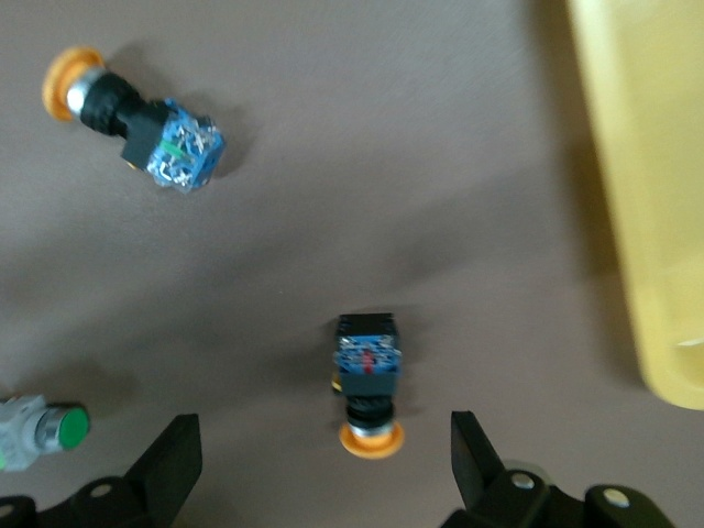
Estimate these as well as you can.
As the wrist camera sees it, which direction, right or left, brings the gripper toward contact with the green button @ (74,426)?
left
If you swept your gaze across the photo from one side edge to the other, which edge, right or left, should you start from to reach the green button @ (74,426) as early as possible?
left
